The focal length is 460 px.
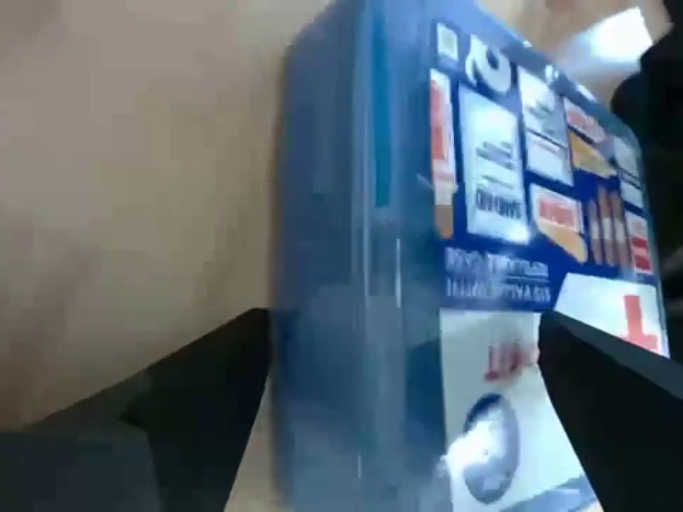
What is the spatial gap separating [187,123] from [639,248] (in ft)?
0.50

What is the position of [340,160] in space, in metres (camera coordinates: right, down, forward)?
(0.000, -0.020, 0.096)

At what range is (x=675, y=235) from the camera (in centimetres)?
18.9

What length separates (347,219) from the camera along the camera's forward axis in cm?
9.2

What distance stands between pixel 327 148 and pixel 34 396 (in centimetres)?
7.1

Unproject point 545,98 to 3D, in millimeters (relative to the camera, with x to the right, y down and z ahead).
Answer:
(61, -47, 134)

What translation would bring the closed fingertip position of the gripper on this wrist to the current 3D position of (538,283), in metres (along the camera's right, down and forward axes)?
(0.033, -0.012, 0.009)

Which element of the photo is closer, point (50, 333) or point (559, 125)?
point (50, 333)

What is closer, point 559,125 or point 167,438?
point 167,438

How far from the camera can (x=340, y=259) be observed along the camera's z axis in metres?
0.09

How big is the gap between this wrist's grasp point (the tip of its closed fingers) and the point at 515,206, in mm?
42

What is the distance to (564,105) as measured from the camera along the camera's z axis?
0.462ft

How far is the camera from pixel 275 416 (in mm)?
109

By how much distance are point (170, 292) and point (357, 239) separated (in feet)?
0.13

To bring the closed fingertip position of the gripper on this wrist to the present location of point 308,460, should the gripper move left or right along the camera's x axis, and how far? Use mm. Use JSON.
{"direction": "left", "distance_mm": 25}

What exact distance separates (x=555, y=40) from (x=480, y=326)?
19.8 centimetres

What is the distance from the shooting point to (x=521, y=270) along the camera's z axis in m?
0.11

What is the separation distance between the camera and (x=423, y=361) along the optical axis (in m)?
0.09

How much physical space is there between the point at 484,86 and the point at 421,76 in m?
0.02

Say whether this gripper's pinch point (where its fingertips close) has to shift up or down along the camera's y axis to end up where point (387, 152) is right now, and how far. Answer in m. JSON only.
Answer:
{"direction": "up", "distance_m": 0.040}

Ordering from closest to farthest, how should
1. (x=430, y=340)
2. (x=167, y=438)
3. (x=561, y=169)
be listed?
(x=167, y=438) → (x=430, y=340) → (x=561, y=169)

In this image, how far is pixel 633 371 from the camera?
0.234ft

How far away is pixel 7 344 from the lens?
80 millimetres

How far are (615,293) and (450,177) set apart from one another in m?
0.08

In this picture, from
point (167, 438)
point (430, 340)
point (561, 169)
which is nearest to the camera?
point (167, 438)

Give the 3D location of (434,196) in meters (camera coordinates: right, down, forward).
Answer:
(0.020, -0.013, 0.098)

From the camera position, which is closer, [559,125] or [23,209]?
[23,209]
